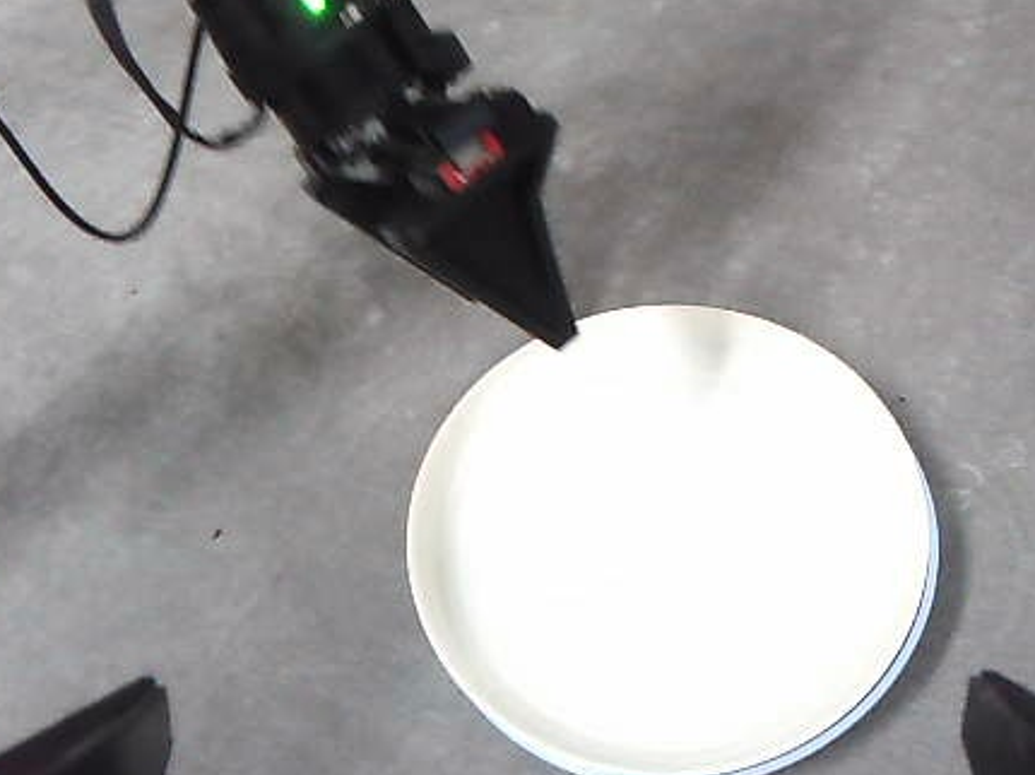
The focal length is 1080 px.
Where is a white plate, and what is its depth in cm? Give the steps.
Location: (672, 523)
Endpoints: (443, 662), (900, 433)
Span in the image = sqrt((900 - 443)^2 + (662 - 433)^2) = 511 px
Physical span ≈ 19.9 cm
Distance = focal length * physical span / span in the image = 1080 * 19.9 / 511 = 42.1 cm
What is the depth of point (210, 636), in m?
0.469
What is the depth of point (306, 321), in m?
0.558
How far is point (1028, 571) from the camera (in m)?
0.416
